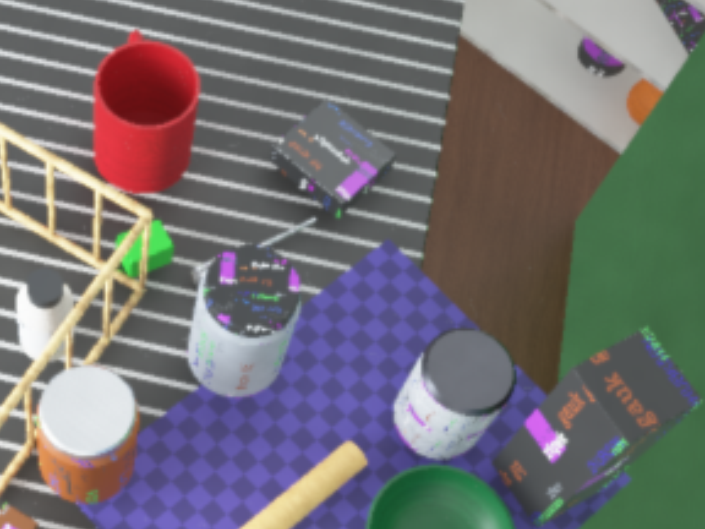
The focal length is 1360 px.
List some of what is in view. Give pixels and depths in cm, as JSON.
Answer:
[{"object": "jar", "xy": [86, 434], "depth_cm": 98.1}]

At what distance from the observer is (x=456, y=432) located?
108.9 cm

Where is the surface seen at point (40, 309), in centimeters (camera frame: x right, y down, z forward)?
(-24.6, 3.5, 105.5)

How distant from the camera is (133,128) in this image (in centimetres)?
112.4

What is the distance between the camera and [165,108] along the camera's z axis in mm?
1243

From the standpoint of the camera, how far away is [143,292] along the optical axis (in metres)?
1.165

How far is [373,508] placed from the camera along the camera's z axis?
3.560 feet

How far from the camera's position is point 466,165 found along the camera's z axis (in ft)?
7.162

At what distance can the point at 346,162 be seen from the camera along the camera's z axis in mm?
1236

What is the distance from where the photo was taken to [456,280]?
6.846 ft
